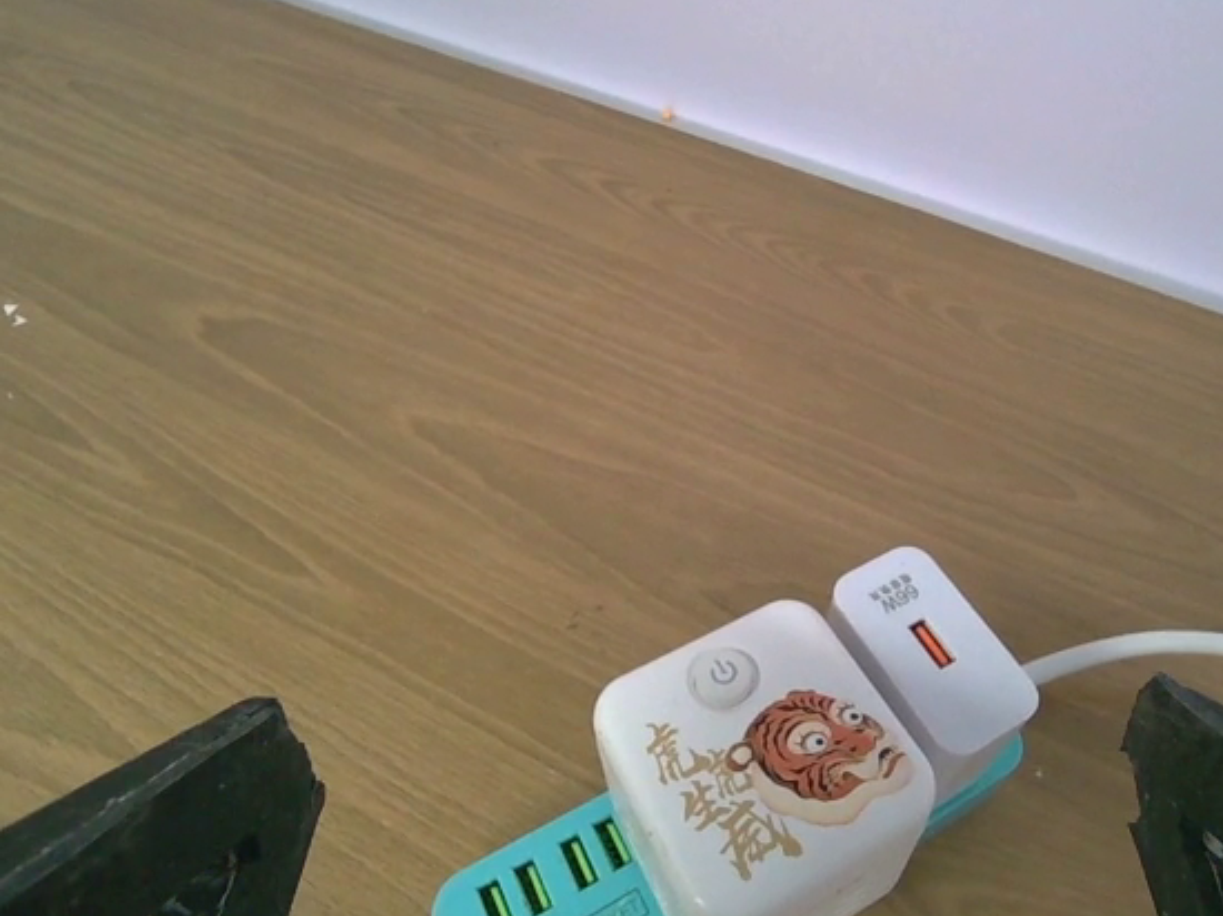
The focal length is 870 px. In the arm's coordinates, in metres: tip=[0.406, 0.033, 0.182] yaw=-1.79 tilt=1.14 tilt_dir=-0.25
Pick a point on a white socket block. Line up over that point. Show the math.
White socket block: pixel (768, 785)
Spot straight below the gripper: (692, 903)
Error right in the image ≈ 0.014 m
Error up in the image ≈ 0.021 m
Image right, in the arm's axes = (cos(yaw), sin(yaw)) = (cos(-1.79), sin(-1.79)) = (-0.217, -0.976)
Image up, in the arm's axes = (-sin(yaw), cos(yaw)) = (0.976, -0.217)
Move = error right × image right + error up × image up = 0.014 × (-0.217, -0.976) + 0.021 × (0.976, -0.217) = (0.017, -0.018) m
Target = tip + move = (0.406, 0.033) + (0.017, -0.018) = (0.423, 0.015) m
Distance to move = √(0.017² + (-0.018)²) = 0.025 m
Lined up before moving (within 0.02 m)? 0.025 ≥ 0.02, so no
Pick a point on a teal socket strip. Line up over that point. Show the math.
Teal socket strip: pixel (561, 903)
Spot straight below the gripper: (692, 903)
Error right in the image ≈ -0.030 m
Error up in the image ≈ 0.012 m
Image right, in the arm's axes = (cos(yaw), sin(yaw)) = (cos(-1.79), sin(-1.79)) = (-0.217, -0.976)
Image up, in the arm's axes = (-sin(yaw), cos(yaw)) = (0.976, -0.217)
Move = error right × image right + error up × image up = -0.030 × (-0.217, -0.976) + 0.012 × (0.976, -0.217) = (0.018, 0.027) m
Target = tip + move = (0.406, 0.033) + (0.018, 0.027) = (0.424, 0.060) m
Distance to move = √(0.018² + 0.027²) = 0.032 m
Lined up before moving (within 0.02 m)? 0.032 ≥ 0.02, so no
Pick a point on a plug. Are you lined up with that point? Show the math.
Plug: pixel (961, 692)
Spot straight below the gripper: (692, 903)
Error right in the image ≈ 0.060 m
Error up in the image ≈ 0.045 m
Image right, in the arm's axes = (cos(yaw), sin(yaw)) = (cos(-1.79), sin(-1.79)) = (-0.217, -0.976)
Image up, in the arm's axes = (-sin(yaw), cos(yaw)) = (0.976, -0.217)
Move = error right × image right + error up × image up = 0.060 × (-0.217, -0.976) + 0.045 × (0.976, -0.217) = (0.031, -0.068) m
Target = tip + move = (0.406, 0.033) + (0.031, -0.068) = (0.437, -0.035) m
Distance to move = √(0.031² + (-0.068)²) = 0.075 m
Lined up (within 0.02 m)? 0.075 ≥ 0.02, so no
